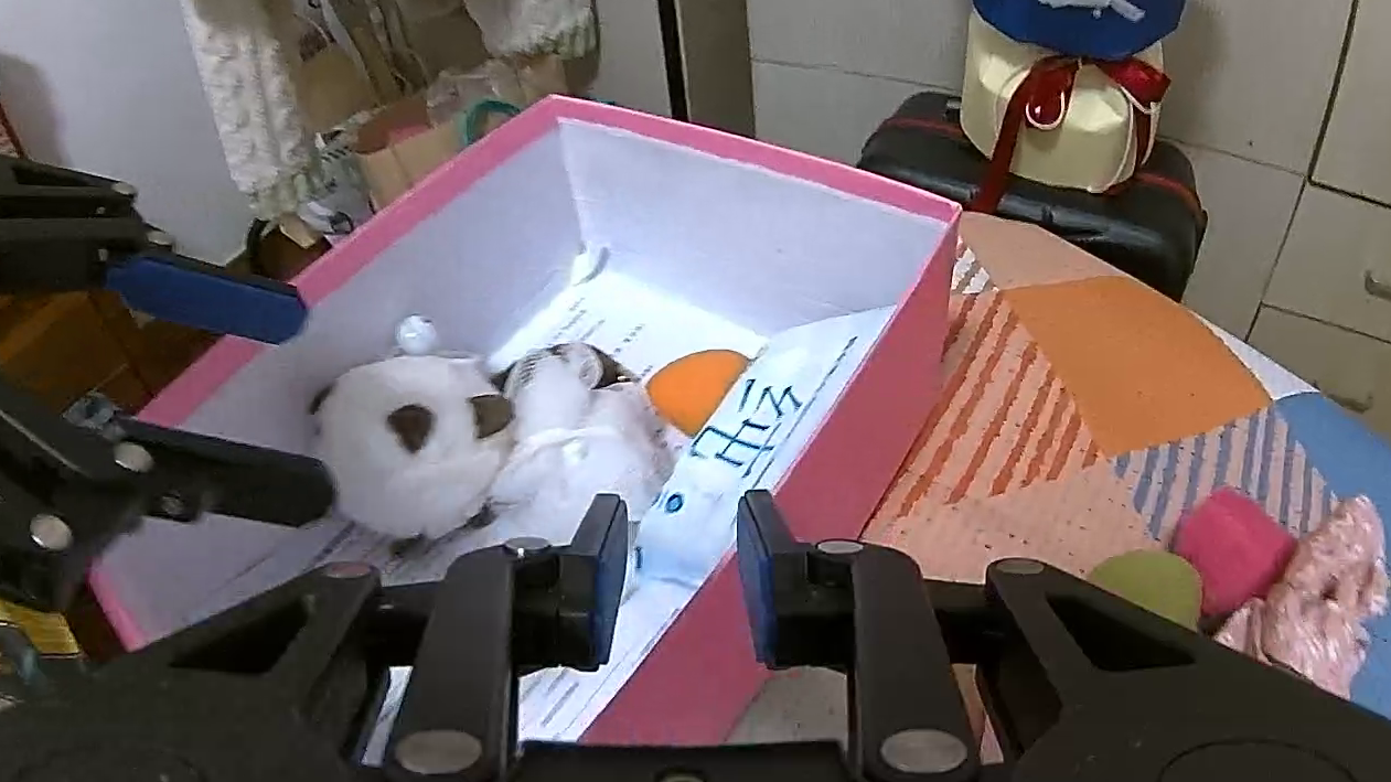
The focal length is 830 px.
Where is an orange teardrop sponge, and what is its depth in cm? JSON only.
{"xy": [688, 388], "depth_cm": 33.0}
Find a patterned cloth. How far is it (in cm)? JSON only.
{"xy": [1093, 408], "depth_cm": 35.0}
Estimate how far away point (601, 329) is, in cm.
40.9
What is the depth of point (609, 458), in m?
0.305
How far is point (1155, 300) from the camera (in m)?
0.412
